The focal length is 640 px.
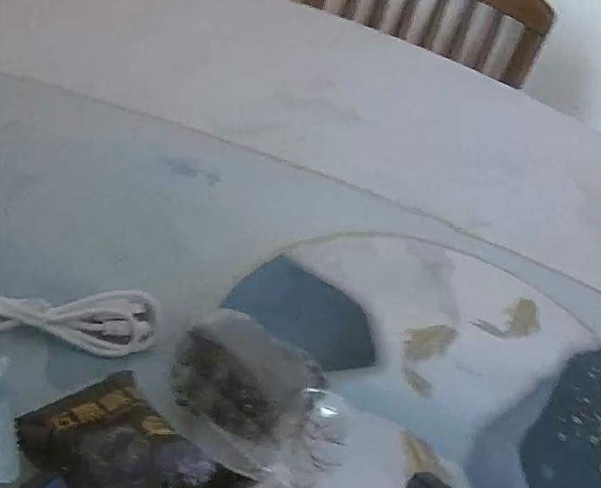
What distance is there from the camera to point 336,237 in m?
0.334

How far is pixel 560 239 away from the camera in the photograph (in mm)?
410

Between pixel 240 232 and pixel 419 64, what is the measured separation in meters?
0.334

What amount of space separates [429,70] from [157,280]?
1.275 feet

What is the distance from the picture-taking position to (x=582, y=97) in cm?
120.3

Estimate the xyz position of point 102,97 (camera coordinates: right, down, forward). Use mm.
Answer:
(-122, -94, 383)

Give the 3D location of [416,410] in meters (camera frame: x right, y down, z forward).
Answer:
(0.049, 0.068, 0.259)

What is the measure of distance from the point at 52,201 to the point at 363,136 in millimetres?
217

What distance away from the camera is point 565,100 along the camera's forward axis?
3.984 feet

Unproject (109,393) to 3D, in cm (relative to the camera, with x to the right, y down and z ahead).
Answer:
(-6.0, 4.6, 19.2)

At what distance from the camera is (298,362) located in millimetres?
233

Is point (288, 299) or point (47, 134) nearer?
point (288, 299)

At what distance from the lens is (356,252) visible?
12.97 inches

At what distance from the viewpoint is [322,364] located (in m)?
0.263

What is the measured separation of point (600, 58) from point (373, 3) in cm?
46.1

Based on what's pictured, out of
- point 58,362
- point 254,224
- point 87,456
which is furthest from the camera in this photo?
point 254,224

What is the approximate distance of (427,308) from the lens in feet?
1.021

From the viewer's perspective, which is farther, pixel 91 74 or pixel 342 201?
pixel 91 74

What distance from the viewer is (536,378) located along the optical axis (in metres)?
0.296

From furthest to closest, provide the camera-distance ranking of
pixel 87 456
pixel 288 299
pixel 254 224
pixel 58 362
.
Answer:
pixel 254 224 → pixel 288 299 → pixel 58 362 → pixel 87 456

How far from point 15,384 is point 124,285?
0.069 m

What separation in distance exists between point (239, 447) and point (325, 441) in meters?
0.034
